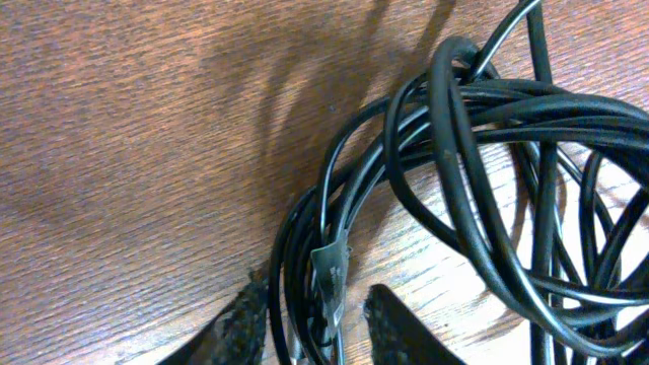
am i right that point x=20, y=38 is further from camera than point x=459, y=329
Format: JSON
=> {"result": false}
I'm checking: point x=446, y=303 further than 70mm from the camera? Format: JSON
=> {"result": true}
Point x=126, y=299 closer than 210mm to the lens? Format: JSON
=> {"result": true}
What's the length of the vector from point x=126, y=299 to point x=429, y=170 in millimeters? Format: JSON
=> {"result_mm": 112}
I'd like to know the distance between point x=446, y=303 and point x=459, y=329. Report lengths in millimeters. Format: JSON
=> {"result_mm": 12}
Compute the norm of the vector from point x=501, y=46 to point x=239, y=18. Report lengths in millimeters. Format: JSON
=> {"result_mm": 91}
